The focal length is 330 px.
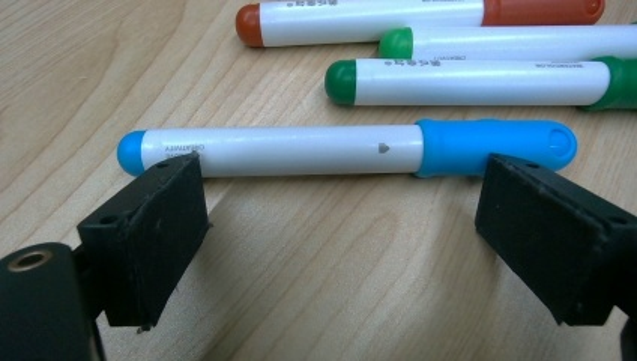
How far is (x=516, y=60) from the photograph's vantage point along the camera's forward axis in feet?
0.349

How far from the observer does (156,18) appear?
0.134 m

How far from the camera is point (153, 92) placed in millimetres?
118

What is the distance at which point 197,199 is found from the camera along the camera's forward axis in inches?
3.24

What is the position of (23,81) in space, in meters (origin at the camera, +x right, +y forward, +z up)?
(-0.110, 0.120, 0.037)

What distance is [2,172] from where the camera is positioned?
0.345ft

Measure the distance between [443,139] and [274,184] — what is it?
0.053m

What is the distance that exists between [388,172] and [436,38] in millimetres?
52

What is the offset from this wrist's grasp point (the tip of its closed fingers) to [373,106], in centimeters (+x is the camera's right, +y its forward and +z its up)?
(1.0, 0.4, 2.8)

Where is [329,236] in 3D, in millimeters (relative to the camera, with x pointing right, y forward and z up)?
(3, 97, -17)

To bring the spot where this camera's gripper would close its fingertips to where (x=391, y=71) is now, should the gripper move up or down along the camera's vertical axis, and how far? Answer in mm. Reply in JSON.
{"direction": "up", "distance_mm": 37}

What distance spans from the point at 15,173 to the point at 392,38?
0.133 m

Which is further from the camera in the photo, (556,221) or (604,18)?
(604,18)

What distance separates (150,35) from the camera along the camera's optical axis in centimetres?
13.0

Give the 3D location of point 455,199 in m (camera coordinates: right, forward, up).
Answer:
(0.043, 0.102, -0.006)

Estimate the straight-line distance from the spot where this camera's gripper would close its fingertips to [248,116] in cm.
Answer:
4.2

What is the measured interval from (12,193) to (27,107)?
0.034 meters

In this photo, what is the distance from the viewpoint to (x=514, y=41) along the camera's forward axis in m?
0.110

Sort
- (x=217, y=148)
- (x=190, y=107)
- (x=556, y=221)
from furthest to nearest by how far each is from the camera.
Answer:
(x=190, y=107), (x=217, y=148), (x=556, y=221)

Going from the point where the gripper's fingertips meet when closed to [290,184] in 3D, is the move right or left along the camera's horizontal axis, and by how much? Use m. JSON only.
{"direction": "left", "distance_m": 0.019}

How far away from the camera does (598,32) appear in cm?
11.1

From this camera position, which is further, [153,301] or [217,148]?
[217,148]

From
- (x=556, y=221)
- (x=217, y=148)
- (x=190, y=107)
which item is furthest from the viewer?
(x=190, y=107)

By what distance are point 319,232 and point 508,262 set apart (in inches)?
1.95

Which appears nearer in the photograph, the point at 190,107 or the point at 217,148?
the point at 217,148

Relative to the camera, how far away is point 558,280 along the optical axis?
0.060m
